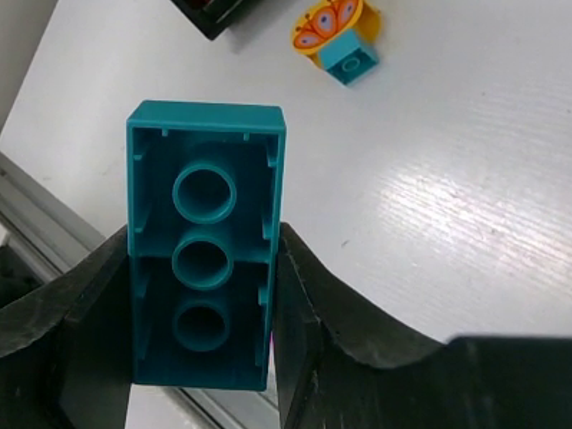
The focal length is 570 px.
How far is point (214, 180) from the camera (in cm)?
12.4
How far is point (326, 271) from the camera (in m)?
0.106
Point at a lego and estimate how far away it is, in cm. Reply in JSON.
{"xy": [207, 162], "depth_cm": 11.3}
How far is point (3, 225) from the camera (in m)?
0.699
